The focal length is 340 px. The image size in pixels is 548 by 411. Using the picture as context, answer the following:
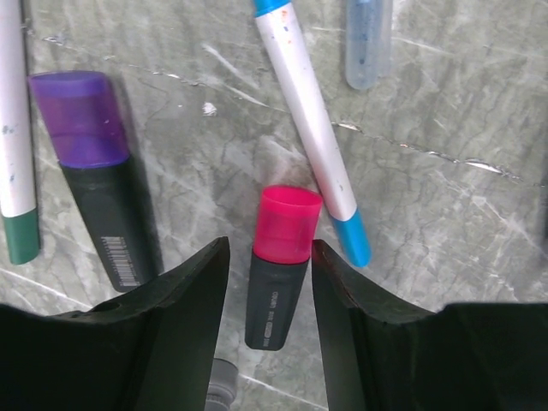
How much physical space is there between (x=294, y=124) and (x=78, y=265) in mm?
135

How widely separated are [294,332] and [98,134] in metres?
0.152

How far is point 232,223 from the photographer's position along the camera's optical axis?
6.36 inches

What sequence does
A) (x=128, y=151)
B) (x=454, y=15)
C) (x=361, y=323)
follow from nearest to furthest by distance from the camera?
(x=361, y=323), (x=454, y=15), (x=128, y=151)

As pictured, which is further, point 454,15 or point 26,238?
point 26,238

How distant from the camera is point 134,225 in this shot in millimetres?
147

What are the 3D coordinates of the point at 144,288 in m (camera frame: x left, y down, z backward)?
(0.036, 0.023, -0.090)

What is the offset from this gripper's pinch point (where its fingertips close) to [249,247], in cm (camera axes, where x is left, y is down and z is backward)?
(1.0, 0.4, -2.0)

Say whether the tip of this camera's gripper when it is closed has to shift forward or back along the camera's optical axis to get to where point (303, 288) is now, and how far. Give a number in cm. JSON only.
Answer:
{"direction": "forward", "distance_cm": 3.6}

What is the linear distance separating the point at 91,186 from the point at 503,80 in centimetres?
16.4

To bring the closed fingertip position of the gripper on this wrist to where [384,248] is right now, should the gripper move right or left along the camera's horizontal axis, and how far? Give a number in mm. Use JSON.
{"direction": "right", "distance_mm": 58}

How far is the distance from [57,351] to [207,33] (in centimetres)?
10.9

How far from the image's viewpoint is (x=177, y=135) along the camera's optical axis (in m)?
0.138

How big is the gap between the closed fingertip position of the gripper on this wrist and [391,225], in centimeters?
6.1

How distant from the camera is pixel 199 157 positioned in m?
0.143

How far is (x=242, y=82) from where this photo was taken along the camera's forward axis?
0.127 meters

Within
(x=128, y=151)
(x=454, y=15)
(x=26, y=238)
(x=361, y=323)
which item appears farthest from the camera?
(x=26, y=238)

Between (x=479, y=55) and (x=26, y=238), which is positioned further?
(x=26, y=238)

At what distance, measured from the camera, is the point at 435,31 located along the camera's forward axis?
0.388ft

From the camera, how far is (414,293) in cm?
18.7

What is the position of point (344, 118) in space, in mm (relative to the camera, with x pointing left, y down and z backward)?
(-26, -34, -135)

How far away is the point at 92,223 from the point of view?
5.67 inches

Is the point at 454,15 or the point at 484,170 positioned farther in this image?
the point at 484,170

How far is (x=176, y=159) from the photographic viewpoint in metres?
0.144

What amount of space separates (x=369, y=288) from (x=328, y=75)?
8.0cm

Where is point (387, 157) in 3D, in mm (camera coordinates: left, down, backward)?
(-46, -20, -144)

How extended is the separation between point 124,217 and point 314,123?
0.089 metres
